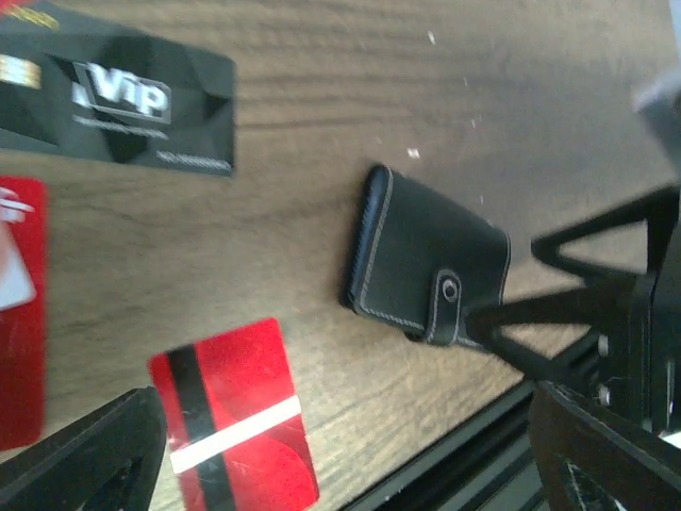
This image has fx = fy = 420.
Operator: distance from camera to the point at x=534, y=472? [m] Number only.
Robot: 0.271
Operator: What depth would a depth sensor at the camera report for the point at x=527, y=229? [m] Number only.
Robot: 0.292
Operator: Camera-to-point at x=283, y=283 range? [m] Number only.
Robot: 0.185
